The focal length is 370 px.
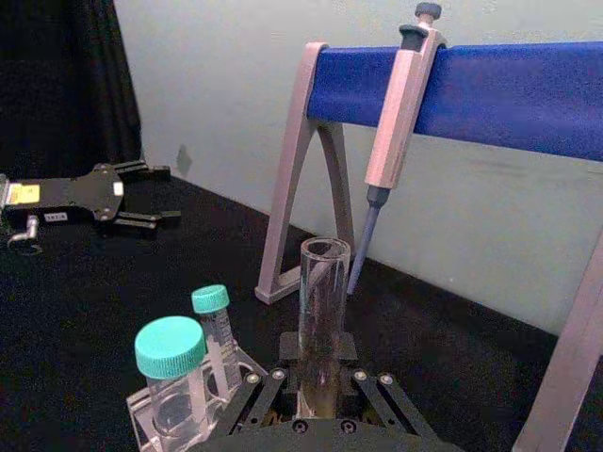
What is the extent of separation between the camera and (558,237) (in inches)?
14.03

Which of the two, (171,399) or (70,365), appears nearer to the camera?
(171,399)

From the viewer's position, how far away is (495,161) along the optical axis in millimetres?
377

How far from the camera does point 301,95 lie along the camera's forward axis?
369mm

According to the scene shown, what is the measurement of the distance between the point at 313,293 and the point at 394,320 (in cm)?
29.5

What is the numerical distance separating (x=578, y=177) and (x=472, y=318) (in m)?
0.172

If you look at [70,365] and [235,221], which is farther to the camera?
[235,221]

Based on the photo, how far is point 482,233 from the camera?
407mm

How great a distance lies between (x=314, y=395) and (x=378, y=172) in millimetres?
189

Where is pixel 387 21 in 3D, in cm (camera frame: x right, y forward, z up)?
(9.9, 41.4, 23.1)

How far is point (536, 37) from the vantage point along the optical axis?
0.322 m

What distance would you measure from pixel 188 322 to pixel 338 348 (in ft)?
0.317

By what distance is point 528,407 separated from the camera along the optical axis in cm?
29.6

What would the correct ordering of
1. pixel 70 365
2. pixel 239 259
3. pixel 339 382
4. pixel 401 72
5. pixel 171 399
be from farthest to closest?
pixel 239 259
pixel 70 365
pixel 401 72
pixel 171 399
pixel 339 382

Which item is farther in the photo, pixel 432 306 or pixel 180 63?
pixel 180 63

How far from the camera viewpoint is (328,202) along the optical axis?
56.4 centimetres

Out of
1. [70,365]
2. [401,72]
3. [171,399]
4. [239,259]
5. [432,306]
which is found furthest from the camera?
[239,259]

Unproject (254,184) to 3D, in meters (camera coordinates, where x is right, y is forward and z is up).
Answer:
(-0.081, 0.679, 0.077)

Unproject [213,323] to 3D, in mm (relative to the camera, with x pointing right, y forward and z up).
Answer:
(-52, 224, -59)

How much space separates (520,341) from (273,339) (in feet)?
0.809

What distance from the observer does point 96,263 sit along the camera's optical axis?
1.637 ft

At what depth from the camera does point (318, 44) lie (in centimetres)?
36.2

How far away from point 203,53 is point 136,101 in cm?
33.4
